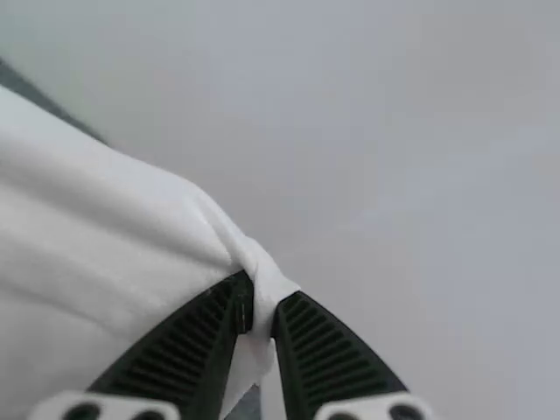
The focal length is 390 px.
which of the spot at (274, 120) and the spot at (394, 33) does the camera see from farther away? The spot at (274, 120).
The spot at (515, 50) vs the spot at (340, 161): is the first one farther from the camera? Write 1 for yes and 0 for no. 0
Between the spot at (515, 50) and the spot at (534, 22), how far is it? 0.037 m.
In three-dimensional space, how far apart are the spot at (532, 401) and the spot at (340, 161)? 0.398 m.
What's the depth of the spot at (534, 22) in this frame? 0.472 m.
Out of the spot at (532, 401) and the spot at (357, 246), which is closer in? The spot at (532, 401).
